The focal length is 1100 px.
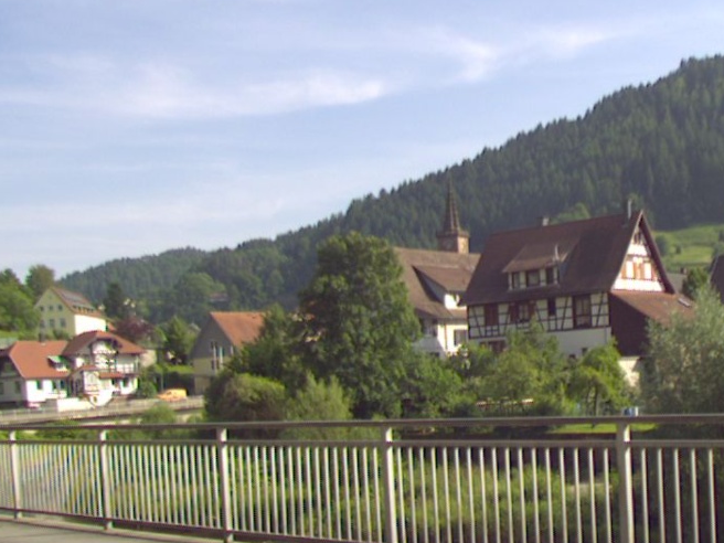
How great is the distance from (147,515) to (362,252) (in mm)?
55834

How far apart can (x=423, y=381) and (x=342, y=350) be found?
5.02m

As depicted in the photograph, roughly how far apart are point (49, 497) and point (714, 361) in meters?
27.6

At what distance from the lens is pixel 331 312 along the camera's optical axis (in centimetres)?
6958

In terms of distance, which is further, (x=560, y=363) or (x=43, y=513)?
(x=560, y=363)

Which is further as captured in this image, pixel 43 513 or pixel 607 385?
pixel 607 385

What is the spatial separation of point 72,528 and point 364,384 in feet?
173

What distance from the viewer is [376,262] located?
6732 cm

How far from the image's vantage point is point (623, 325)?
77474mm

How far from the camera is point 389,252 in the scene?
66876mm

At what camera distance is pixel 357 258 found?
222 feet

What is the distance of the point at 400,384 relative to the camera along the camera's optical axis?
71.0 meters

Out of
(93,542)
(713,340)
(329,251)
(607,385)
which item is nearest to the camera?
(93,542)

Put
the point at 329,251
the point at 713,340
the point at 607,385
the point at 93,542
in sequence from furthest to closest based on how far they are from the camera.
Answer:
1. the point at 329,251
2. the point at 607,385
3. the point at 713,340
4. the point at 93,542

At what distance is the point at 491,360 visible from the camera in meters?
72.0

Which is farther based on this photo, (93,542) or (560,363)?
(560,363)

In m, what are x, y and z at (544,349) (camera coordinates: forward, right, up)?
(68.92, 11.64, -4.78)

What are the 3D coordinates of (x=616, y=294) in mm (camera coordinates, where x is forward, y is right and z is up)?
(78964, 18460, -1552)

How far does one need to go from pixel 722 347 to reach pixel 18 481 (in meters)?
27.4

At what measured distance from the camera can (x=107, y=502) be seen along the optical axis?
1280cm

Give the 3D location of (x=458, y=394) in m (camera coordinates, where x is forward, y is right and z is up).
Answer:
(68.39, 6.09, -7.49)

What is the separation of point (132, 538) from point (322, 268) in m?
56.0

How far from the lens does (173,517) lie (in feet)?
38.1
